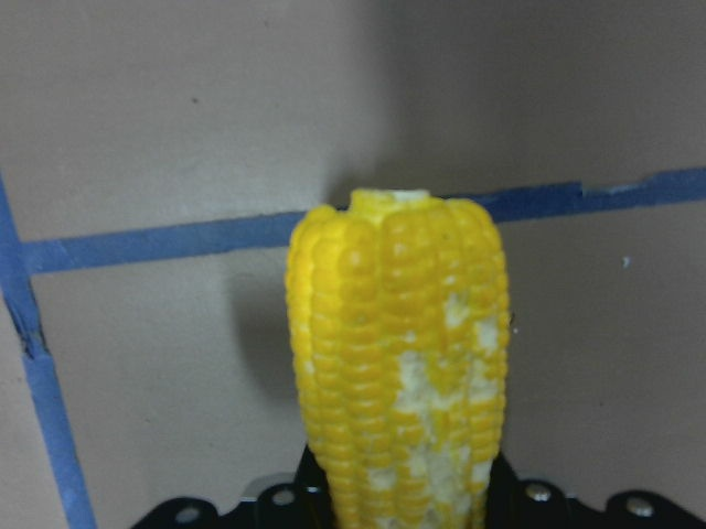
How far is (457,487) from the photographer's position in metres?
0.115

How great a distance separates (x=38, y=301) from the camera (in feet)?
0.533

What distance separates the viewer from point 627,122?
15.0 cm

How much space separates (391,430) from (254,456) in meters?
0.088

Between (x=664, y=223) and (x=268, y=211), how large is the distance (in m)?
0.121

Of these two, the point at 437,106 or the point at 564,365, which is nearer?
the point at 437,106

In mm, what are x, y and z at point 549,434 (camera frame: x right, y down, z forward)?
(65, 59, 178)

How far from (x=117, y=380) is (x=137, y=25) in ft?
0.360

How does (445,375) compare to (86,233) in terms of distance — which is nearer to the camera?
(445,375)

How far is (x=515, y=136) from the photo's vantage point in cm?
15.0

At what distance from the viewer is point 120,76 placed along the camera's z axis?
144mm

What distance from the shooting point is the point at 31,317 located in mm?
164

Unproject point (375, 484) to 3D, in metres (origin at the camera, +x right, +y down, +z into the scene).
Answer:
(0.003, 0.049, 0.113)

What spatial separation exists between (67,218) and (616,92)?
165 mm

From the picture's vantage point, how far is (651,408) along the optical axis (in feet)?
0.575

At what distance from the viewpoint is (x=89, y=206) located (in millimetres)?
154

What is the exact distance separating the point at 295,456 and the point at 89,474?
7.2 centimetres

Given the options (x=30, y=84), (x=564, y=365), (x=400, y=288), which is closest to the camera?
(x=400, y=288)

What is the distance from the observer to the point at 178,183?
0.153m

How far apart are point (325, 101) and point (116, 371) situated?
0.110 metres

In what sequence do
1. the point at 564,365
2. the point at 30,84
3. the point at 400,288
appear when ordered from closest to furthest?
the point at 400,288, the point at 30,84, the point at 564,365

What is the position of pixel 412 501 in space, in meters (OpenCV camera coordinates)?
(0.011, 0.053, 0.113)
